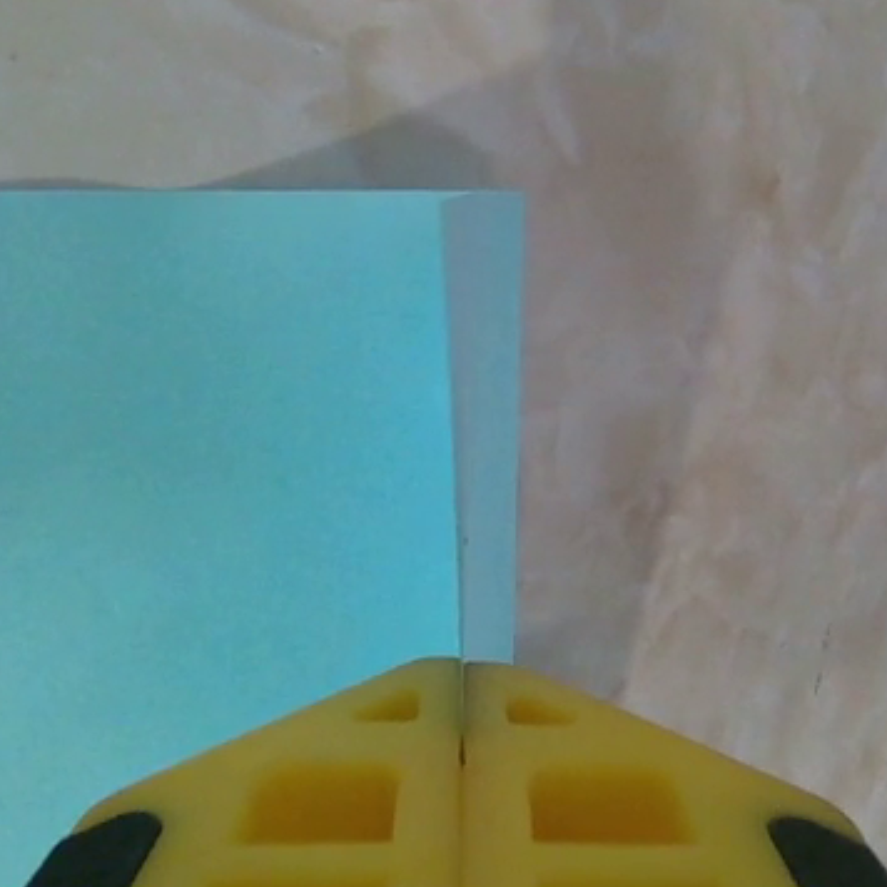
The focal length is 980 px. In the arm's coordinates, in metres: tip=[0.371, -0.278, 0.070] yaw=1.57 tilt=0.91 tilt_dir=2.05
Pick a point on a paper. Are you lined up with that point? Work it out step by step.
Paper: at (185, 494)
Where the gripper would land, going straight down: (209, 612)
Error right in the picture ≈ -0.003 m
Error up in the picture ≈ 0.015 m
Picture right, in the arm's axes = (cos(yaw), sin(yaw)) = (cos(1.57), sin(1.57)) = (0.001, 1.000)
Picture up, in the arm's axes = (-sin(yaw), cos(yaw)) = (-1.000, 0.001)
Move = error right × picture right + error up × picture up = -0.003 × (0.001, 1.000) + 0.015 × (-1.000, 0.001) = (-0.015, -0.003) m
Goal = tip + move = (0.371, -0.278) + (-0.015, -0.003) = (0.356, -0.281) m
Length of the move = √((-0.015)² + (-0.003)²) = 0.015 m
Lined up (within 0.02 m)? 0.015 < 0.02, so yes
